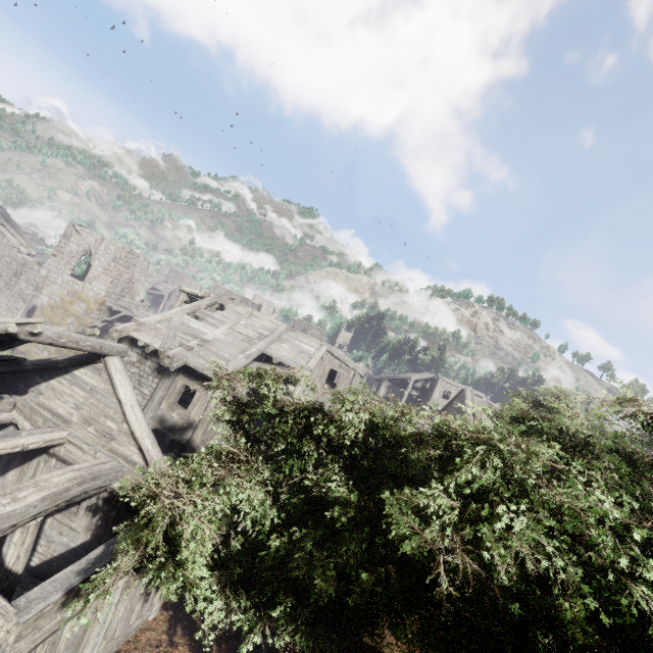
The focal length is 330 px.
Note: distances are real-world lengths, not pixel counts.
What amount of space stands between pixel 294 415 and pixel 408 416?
2.71 meters

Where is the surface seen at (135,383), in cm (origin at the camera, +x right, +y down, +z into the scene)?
(-791, 234, 1350)

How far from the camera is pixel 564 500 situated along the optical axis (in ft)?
12.3

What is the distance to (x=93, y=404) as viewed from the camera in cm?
995

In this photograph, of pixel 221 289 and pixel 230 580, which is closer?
pixel 230 580

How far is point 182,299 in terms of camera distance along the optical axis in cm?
1938

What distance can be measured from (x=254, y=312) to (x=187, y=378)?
19.2 ft

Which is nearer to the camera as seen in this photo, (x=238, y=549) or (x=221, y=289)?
(x=238, y=549)

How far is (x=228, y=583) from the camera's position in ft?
17.3

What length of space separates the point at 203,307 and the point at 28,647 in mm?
14175

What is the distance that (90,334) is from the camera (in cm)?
991

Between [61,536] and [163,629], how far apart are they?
406 centimetres

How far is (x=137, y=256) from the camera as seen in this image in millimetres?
28797

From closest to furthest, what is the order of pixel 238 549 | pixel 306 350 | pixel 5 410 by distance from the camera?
pixel 238 549 < pixel 5 410 < pixel 306 350

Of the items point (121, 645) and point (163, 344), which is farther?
point (163, 344)

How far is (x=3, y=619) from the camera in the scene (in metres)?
4.77

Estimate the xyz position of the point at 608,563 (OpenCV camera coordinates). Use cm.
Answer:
(295, 248, 341)

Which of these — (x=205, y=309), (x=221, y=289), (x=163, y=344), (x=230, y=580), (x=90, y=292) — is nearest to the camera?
(x=230, y=580)

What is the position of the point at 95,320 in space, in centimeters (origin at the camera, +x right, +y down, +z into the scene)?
(-1946, -47, 2750)

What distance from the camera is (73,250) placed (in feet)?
90.8

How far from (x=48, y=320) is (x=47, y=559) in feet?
78.7

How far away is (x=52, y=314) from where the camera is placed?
88.8ft

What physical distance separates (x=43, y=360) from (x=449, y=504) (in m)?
12.3
